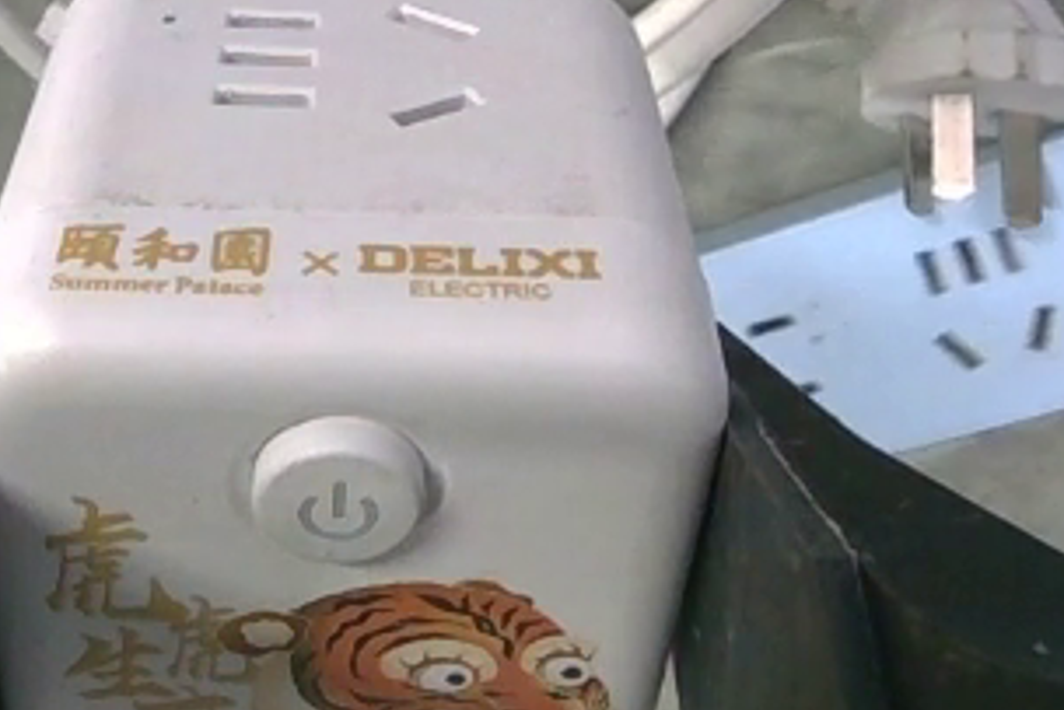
to get centred horizontally in the frame, the plug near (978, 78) needs to go left.
In the photo, the plug appears, relative to the power button, more to the right.
the depth move for the plug to reach the power button, relative to the camera, is closer
Along the image's vertical axis, the power button is displaced from the plug in this direction: down.
